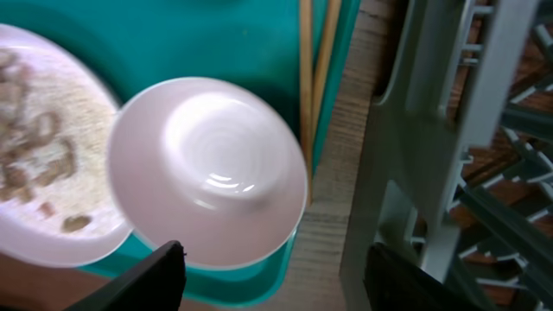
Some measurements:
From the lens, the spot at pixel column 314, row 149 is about 18.0 cm away.
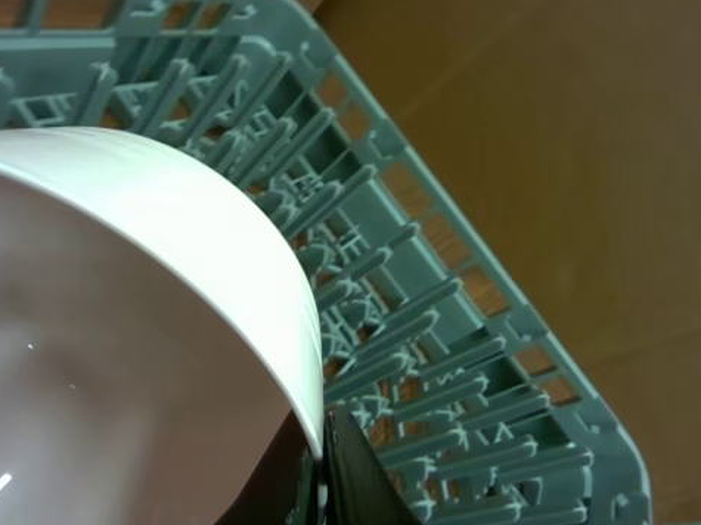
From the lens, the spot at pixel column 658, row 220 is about 50.6 cm away.
